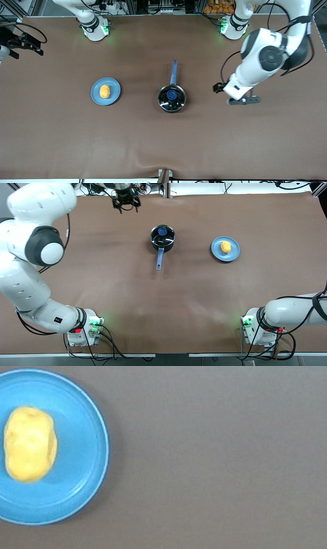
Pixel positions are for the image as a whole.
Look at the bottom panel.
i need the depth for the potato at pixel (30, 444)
59.3 centimetres
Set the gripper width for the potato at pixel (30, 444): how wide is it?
6.3 centimetres
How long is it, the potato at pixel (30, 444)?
9.1 centimetres
